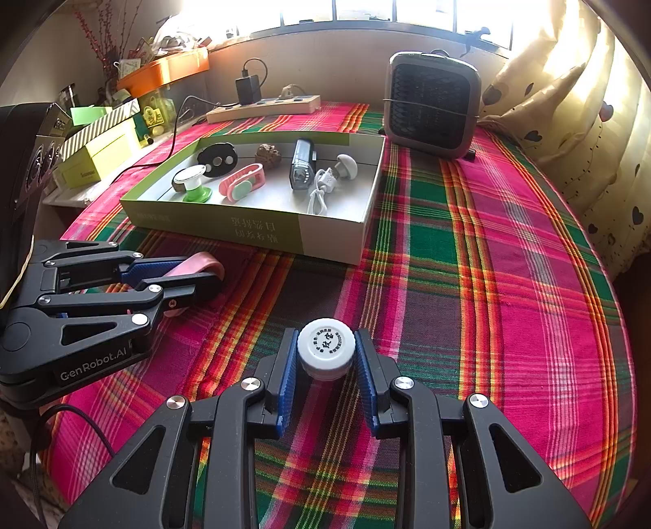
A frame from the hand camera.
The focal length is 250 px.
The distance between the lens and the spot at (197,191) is 8.5 inches.
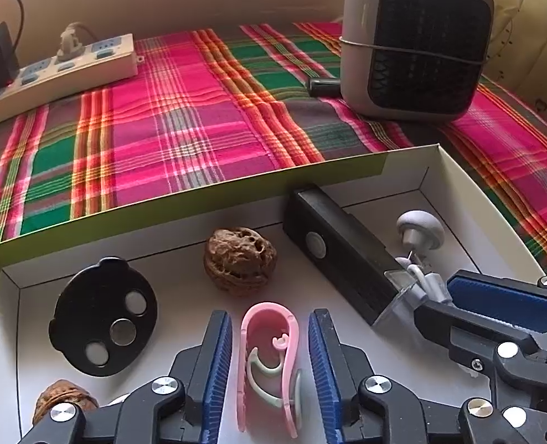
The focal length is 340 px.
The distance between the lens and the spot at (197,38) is 14.4 inches.
